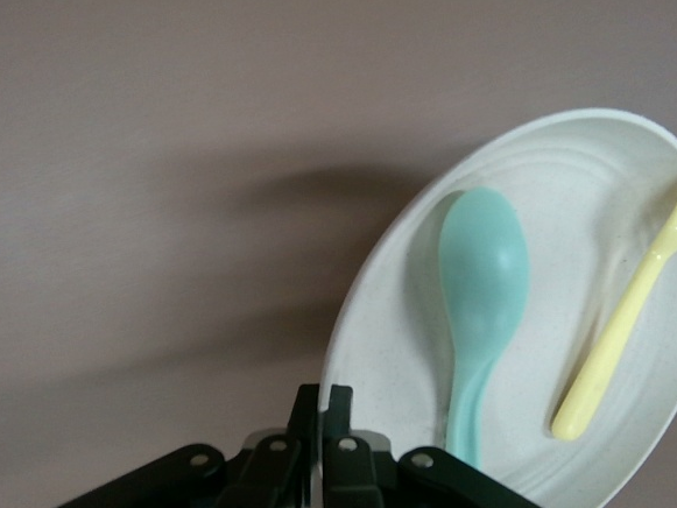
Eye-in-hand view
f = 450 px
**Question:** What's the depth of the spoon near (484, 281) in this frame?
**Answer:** 14.9 cm

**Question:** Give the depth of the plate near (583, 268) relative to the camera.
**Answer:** 18.5 cm

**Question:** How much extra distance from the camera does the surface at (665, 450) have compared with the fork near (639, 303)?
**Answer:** 11.7 cm

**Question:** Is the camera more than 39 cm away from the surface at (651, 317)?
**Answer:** no

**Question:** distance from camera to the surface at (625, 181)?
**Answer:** 16.9 cm

